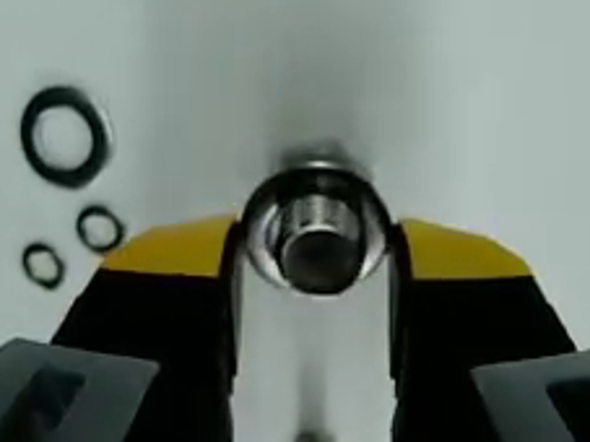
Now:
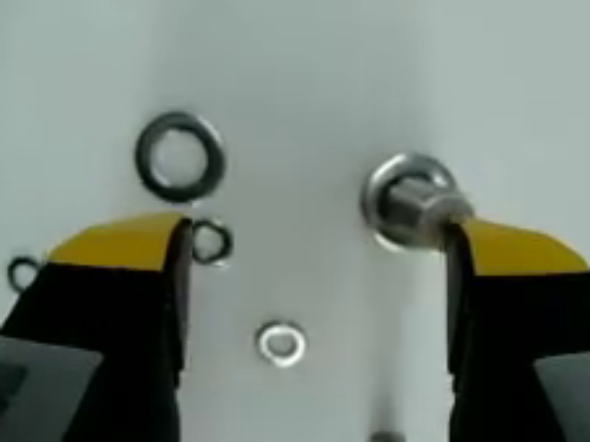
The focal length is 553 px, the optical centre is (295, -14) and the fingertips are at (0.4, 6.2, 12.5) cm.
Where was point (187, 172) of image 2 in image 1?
[72, 152]
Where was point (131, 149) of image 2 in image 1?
[18, 127]
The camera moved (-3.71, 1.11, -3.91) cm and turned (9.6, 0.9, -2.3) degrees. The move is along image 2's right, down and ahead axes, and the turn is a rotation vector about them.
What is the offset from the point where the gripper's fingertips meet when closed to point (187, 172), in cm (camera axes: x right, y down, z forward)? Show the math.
In image 1: (72, 152)
Lens distortion: too large to triangulate
Depth ≈ 19.8 cm
Right of the camera ≈ -4.1 cm
Down from the camera ≈ 7.1 cm
From the fingertips = (right, down, depth) − fingertips = (-4.1, 7.1, 19.8) − (0.4, 6.2, 12.5) = (-4.5, 0.9, 7.3) cm
Between the fingers? no
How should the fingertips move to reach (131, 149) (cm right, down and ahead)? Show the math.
In image 1: (18, 127)
Lens distortion: too large to triangulate
Depth ≈ 20.0 cm
Right of the camera ≈ -6.4 cm
Down from the camera ≈ 6.3 cm
From the fingertips = (right, down, depth) − fingertips = (-6.4, 6.3, 20.0) − (0.4, 6.2, 12.5) = (-6.8, 0.1, 7.5) cm
Between the fingers? no
